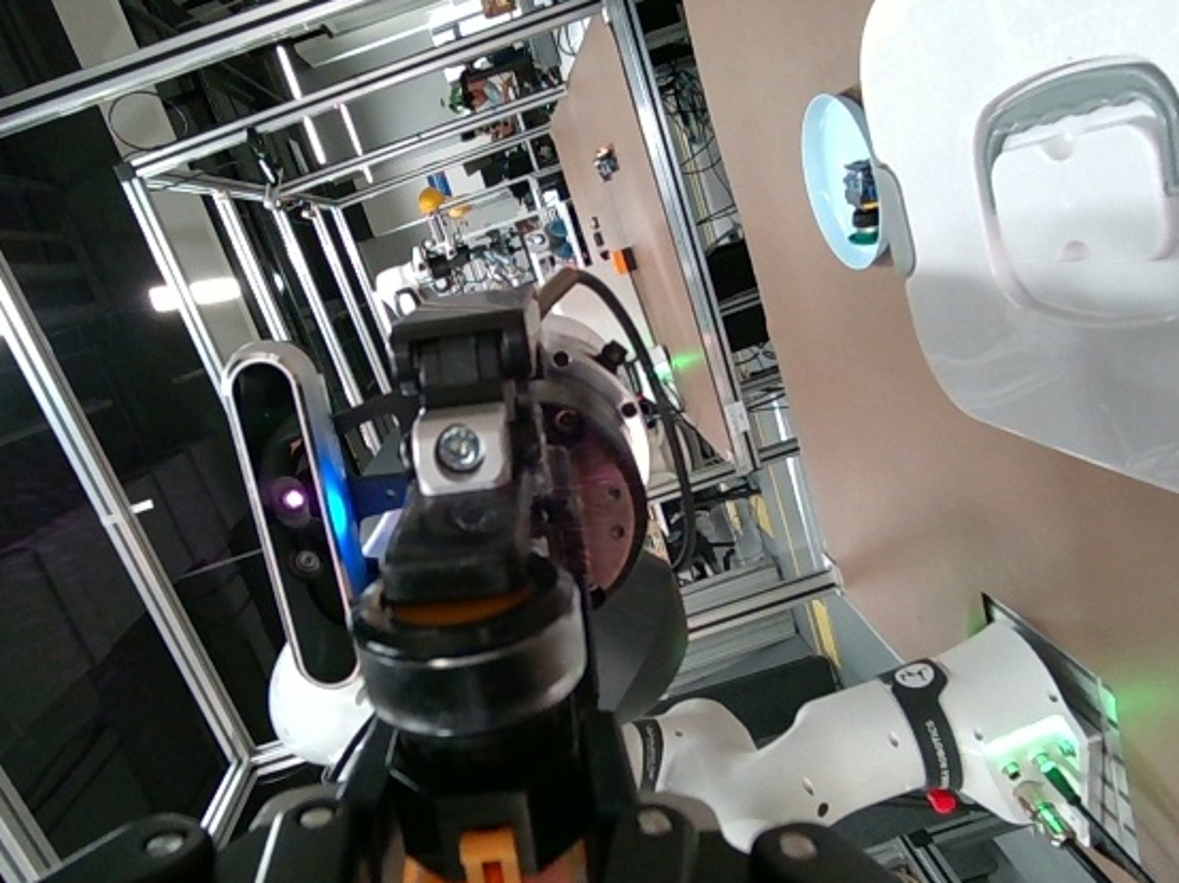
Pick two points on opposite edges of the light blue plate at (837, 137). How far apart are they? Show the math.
Physical span ≈ 18.3 cm
Edge pixels: (826, 93), (855, 268)
Span in the image = √((855 - 826)² + (268 - 93)²) = 177 px
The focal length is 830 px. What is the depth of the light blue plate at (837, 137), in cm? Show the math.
Depth = focal length · physical span / span in the image = 830 · 18.3 / 177 = 85.8 cm
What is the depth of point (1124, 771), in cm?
72.2
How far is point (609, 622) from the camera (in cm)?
41.1
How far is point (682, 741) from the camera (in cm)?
86.2
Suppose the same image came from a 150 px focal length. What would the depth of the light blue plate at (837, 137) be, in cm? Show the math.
Depth = focal length · physical span / span in the image = 150 · 18.3 / 177 = 15.5 cm
